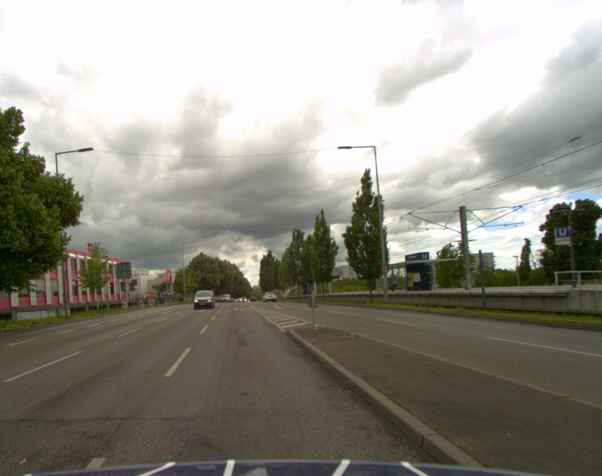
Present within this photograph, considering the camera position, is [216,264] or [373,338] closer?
[373,338]

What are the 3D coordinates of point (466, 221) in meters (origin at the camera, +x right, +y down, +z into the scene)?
(12.05, -0.94, 29.26)

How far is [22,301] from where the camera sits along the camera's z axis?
29.5 meters

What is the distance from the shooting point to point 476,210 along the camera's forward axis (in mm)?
29670

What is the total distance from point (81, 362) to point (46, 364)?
0.86 m

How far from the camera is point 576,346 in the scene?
373 inches

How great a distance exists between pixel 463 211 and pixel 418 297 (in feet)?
25.0

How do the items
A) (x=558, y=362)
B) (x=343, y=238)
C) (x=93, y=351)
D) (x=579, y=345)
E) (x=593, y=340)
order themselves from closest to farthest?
(x=558, y=362)
(x=93, y=351)
(x=579, y=345)
(x=593, y=340)
(x=343, y=238)

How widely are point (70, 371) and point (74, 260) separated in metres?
45.5

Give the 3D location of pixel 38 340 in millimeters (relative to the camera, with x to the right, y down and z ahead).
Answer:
(-9972, 3777, 10825)

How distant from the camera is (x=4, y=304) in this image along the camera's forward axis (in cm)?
2772

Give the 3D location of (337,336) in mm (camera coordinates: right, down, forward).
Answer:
(1023, 2945, 10202)

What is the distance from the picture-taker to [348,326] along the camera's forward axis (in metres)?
14.0

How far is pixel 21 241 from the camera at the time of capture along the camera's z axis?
1235 cm

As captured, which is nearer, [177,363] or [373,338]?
[177,363]

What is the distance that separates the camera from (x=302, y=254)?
43.0 metres

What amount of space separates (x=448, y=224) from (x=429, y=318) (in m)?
14.3

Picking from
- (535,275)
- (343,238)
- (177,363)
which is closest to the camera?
(177,363)

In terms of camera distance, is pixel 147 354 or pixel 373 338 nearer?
pixel 147 354

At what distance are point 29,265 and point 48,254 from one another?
3844mm

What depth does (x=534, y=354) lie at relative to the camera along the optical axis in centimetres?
845

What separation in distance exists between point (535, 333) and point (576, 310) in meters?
9.75

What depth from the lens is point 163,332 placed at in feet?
41.3
